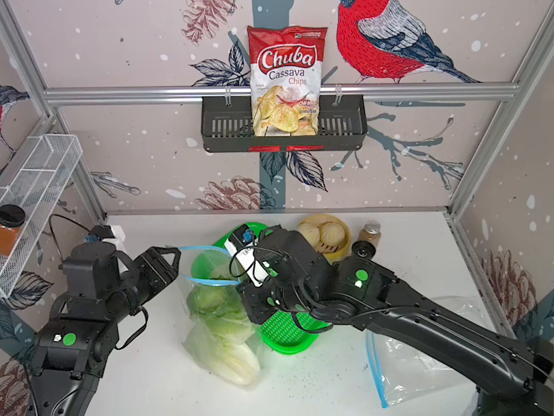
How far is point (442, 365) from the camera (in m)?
0.45
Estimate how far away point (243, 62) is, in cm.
92.9
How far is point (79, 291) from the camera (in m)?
0.48
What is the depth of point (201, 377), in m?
0.89
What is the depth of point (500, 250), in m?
1.06
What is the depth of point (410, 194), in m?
1.25
